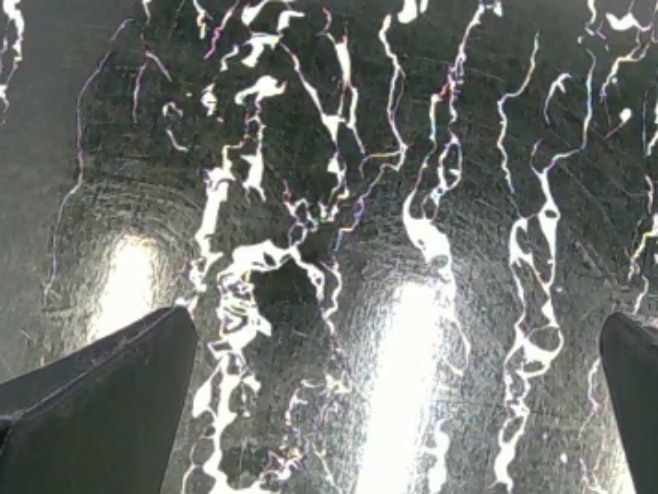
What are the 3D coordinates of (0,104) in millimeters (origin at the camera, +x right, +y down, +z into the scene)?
(-141, -62, 325)

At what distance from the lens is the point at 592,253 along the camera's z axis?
13.75 inches

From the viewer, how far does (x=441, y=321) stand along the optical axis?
0.34 m

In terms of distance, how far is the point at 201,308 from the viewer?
332 mm

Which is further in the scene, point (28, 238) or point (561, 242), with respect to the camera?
point (561, 242)

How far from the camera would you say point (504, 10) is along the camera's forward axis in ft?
1.14

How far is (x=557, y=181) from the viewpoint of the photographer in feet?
1.14

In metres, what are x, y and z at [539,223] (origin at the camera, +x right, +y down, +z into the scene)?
(0.104, -0.011, 0.347)

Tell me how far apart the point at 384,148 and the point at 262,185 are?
6.0 centimetres

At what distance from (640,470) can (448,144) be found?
237mm

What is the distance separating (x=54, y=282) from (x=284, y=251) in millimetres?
100

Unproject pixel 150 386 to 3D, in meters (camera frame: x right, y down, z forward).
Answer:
(-0.031, 0.025, 0.131)

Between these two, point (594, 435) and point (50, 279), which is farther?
point (594, 435)

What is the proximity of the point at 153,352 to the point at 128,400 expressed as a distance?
0.01m

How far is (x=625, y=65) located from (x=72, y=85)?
0.27 metres

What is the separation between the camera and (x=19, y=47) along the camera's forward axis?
12.85 inches

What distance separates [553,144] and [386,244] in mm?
98

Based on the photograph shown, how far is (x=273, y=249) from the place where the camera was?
1.099ft

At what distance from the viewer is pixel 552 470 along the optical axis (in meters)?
0.34

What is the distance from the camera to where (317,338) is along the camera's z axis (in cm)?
33.6
